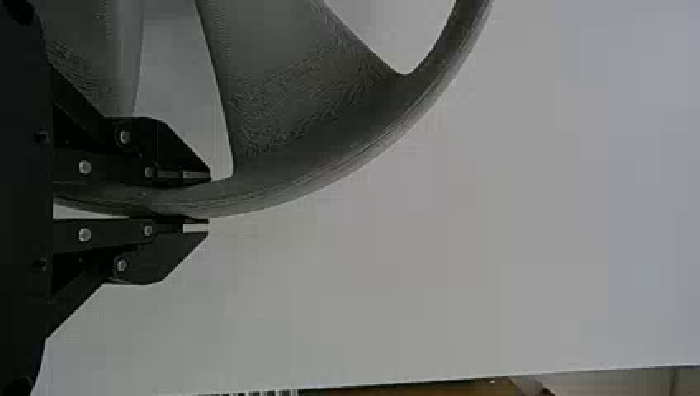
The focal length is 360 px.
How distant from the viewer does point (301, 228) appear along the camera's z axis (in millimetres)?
252

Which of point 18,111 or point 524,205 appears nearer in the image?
point 18,111

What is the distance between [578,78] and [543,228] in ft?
0.384

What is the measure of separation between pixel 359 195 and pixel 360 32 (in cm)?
11.2

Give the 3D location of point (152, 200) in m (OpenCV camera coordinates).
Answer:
(-0.070, 0.000, 0.124)

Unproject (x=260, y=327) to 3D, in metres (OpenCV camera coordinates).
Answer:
(-0.066, 0.091, 0.256)

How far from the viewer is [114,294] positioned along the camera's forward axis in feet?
0.788

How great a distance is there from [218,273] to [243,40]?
160 millimetres

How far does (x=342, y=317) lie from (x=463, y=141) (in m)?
0.158

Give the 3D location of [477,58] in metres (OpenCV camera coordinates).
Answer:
(0.091, -0.103, 0.256)

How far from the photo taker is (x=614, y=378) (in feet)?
4.971

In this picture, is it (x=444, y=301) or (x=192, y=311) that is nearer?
(x=192, y=311)

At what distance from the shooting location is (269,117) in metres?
0.157

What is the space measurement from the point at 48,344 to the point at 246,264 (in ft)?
0.464

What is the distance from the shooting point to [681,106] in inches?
11.10

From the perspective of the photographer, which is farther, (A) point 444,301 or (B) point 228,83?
(A) point 444,301

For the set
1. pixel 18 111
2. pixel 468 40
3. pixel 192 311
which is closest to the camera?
pixel 18 111

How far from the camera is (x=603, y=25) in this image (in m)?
0.266

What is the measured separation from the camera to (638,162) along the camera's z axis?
0.282 metres

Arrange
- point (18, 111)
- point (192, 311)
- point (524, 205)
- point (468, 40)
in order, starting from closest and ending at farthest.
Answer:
1. point (18, 111)
2. point (468, 40)
3. point (192, 311)
4. point (524, 205)

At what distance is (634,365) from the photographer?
11.97 inches

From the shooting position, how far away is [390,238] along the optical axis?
26.2 centimetres

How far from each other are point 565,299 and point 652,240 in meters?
0.090
